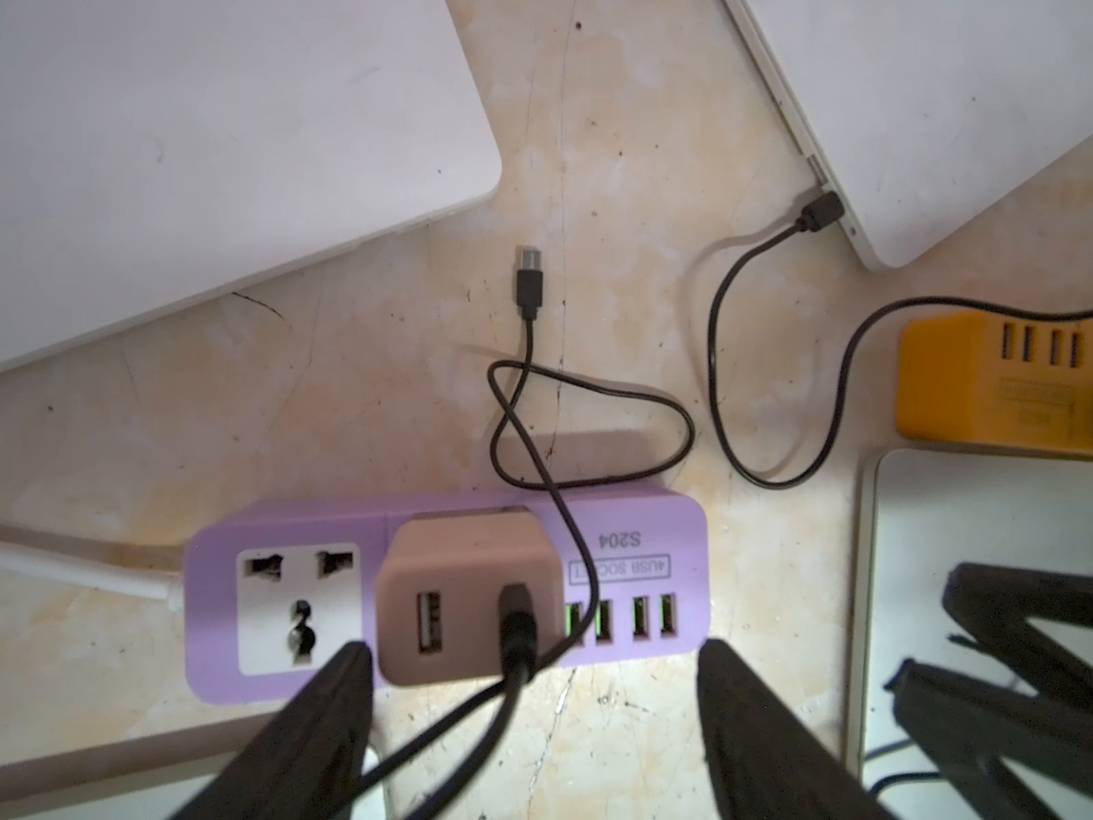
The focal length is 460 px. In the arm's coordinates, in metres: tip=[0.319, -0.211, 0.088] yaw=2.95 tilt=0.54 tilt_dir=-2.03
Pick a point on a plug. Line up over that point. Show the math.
Plug: at (467, 579)
Going straight down, the gripper lands at: (529, 666)
Gap right in the image ≈ -0.012 m
Gap up in the image ≈ 0.017 m
Image right, in the arm's axes = (cos(yaw), sin(yaw)) = (cos(2.95), sin(2.95)) = (-0.982, 0.190)
Image up, in the arm's axes = (-sin(yaw), cos(yaw)) = (-0.190, -0.982)
Move = gap right × image right + gap up × image up = -0.012 × (-0.982, 0.190) + 0.017 × (-0.190, -0.982) = (0.009, -0.019) m
New position = tip + move = (0.319, -0.211) + (0.009, -0.019) = (0.328, -0.230) m
Distance to move = √(0.009² + (-0.019)²) = 0.021 m
Lined up before the move (within 0.02 m)? 0.021 ≥ 0.02, so no
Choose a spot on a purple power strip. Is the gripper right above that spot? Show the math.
Purple power strip: at (641, 525)
Going straight down, the gripper lands at: (529, 666)
Gap right in the image ≈ 0.043 m
Gap up in the image ≈ 0.018 m
Image right, in the arm's axes = (cos(yaw), sin(yaw)) = (cos(2.95), sin(2.95)) = (-0.982, 0.190)
Image up, in the arm's axes = (-sin(yaw), cos(yaw)) = (-0.190, -0.982)
Move = gap right × image right + gap up × image up = 0.043 × (-0.982, 0.190) + 0.018 × (-0.190, -0.982) = (-0.046, -0.010) m
New position = tip + move = (0.319, -0.211) + (-0.046, -0.010) = (0.273, -0.221) m
Distance to move = √((-0.046)² + (-0.010)²) = 0.047 m
Lined up (within 0.02 m)? 0.047 ≥ 0.02, so no
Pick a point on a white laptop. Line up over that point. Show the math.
White laptop: at (121, 158)
Going straight down, the gripper lands at: (529, 666)
Gap right in the image ≈ -0.116 m
Gap up in the image ≈ 0.123 m
Image right, in the arm's axes = (cos(yaw), sin(yaw)) = (cos(2.95), sin(2.95)) = (-0.982, 0.190)
Image up, in the arm's axes = (-sin(yaw), cos(yaw)) = (-0.190, -0.982)
Move = gap right × image right + gap up × image up = -0.116 × (-0.982, 0.190) + 0.123 × (-0.190, -0.982) = (0.091, -0.143) m
New position = tip + move = (0.319, -0.211) + (0.091, -0.143) = (0.410, -0.354) m
Distance to move = √(0.091² + (-0.143)²) = 0.169 m
Lined up before the move (within 0.02 m)? 0.169 ≥ 0.02, so no
